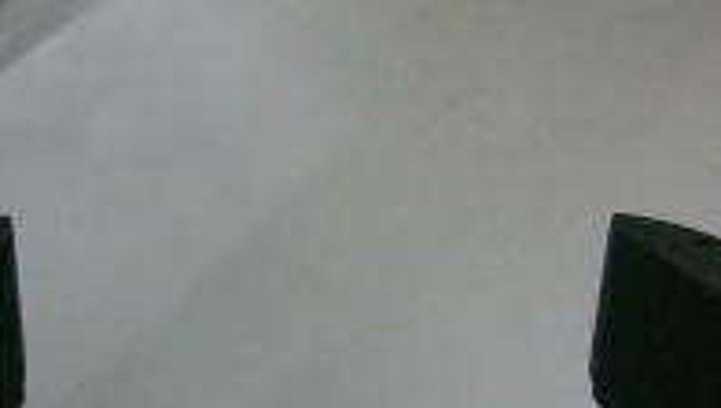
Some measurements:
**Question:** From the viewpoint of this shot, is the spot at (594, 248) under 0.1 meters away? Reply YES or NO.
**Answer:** NO

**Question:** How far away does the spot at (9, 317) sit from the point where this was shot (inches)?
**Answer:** 3.4 inches

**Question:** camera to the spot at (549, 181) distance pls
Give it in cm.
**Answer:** 23.0 centimeters

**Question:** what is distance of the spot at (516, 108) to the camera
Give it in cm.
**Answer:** 24.0 centimeters

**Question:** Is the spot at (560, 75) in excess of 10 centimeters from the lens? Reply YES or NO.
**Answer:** YES

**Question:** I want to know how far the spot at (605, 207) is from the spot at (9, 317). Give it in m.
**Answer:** 0.178 meters

